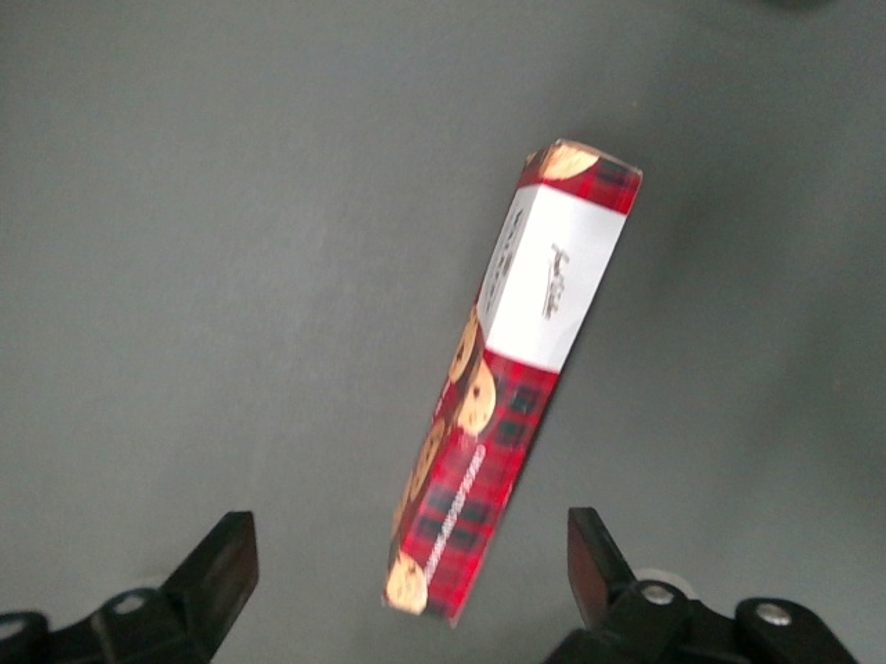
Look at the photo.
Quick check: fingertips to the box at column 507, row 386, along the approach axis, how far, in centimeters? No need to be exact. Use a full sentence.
The fingertips would draw level with the box at column 507, row 386 after a forward move of 7 centimeters.
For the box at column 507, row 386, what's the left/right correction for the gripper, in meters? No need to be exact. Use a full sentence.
The lateral move that lines the hand up with the box at column 507, row 386 is 0.04 meters to the right.
